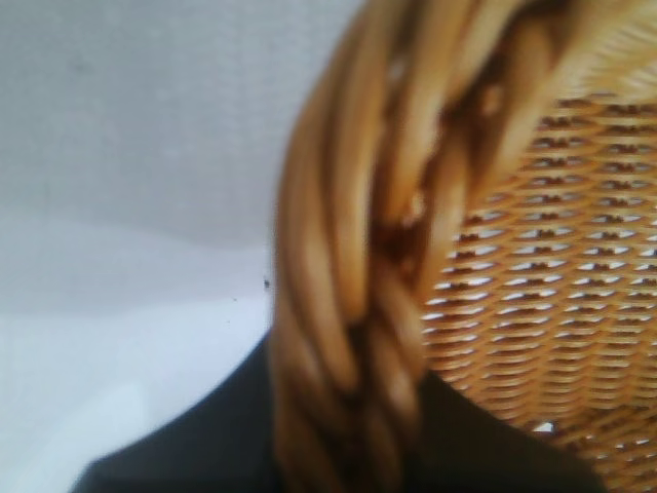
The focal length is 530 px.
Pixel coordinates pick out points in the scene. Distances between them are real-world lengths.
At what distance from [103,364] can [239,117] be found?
0.119m

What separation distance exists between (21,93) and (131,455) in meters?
0.162

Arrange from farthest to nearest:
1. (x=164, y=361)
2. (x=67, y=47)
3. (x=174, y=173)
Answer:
(x=164, y=361) → (x=174, y=173) → (x=67, y=47)

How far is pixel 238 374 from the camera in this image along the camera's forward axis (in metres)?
0.086

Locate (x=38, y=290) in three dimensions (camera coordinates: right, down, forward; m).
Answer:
(-0.114, 0.022, 0.205)

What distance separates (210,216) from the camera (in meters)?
0.212

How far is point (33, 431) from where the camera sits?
0.748 ft

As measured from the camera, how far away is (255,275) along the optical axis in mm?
227

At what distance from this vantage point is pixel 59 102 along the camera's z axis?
0.184 m

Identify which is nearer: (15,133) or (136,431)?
(15,133)

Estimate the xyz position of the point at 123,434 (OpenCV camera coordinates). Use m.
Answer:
(-0.095, 0.091, 0.241)

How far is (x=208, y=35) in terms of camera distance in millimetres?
189

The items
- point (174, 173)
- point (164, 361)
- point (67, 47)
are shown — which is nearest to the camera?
point (67, 47)

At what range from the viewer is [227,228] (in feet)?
0.708

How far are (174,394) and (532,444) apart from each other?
20.5 cm

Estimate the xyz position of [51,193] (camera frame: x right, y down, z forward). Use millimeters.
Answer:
(-103, -14, 194)

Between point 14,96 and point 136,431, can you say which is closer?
point 14,96

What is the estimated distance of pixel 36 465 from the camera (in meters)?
0.235

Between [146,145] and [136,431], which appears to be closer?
[146,145]

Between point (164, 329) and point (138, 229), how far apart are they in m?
0.046

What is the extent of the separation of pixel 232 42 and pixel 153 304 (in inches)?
4.29

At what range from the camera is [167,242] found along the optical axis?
212 millimetres

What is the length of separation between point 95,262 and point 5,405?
0.244 ft
